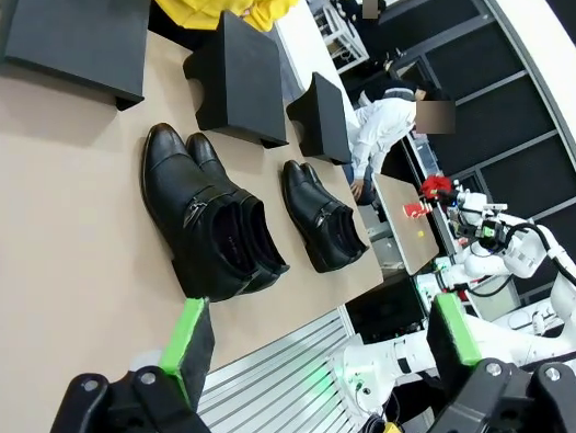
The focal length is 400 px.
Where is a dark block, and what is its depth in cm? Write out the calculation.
Pixel: (318, 110)
Endpoints: (311, 82), (322, 159)
Span in pixels = sqrt((322 - 311)^2 + (159 - 82)^2) = 78 px
True span ≈ 22.1 cm
Distance from the camera = focal length * true span / span in pixels = 400 * 22.1 / 78 = 113.3 cm
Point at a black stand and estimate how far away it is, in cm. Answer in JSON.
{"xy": [234, 66], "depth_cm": 70.6}
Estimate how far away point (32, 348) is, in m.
0.284
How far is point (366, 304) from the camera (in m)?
2.181
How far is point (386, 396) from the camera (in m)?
1.017
